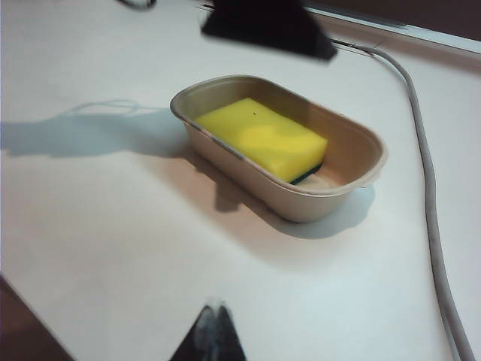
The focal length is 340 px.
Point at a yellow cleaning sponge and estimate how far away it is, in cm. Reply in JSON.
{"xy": [286, 148], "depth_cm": 29.0}
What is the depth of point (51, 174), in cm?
29.5
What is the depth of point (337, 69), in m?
0.50
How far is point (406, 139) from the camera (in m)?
0.37
